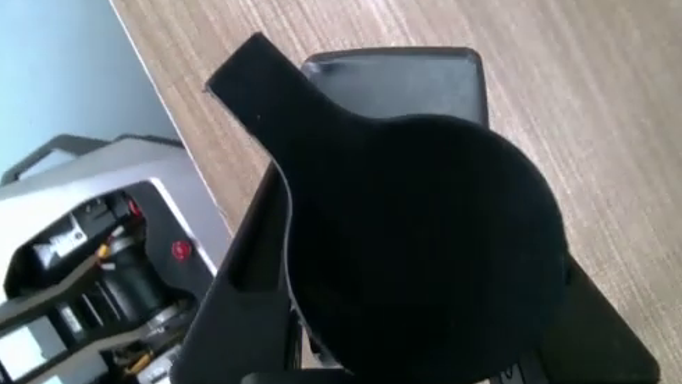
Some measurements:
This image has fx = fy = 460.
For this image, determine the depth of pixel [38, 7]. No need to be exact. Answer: about 99 centimeters
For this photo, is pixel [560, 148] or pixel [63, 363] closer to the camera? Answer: pixel [560, 148]
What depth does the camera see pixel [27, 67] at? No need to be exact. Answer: about 99 centimeters
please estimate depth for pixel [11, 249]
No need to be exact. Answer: about 76 centimeters
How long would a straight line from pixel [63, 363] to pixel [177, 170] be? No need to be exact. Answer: about 33 centimeters
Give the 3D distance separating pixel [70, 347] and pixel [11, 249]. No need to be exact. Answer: about 21 centimeters
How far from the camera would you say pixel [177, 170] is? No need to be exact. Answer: about 75 centimeters
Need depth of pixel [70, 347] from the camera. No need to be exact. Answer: about 70 centimeters
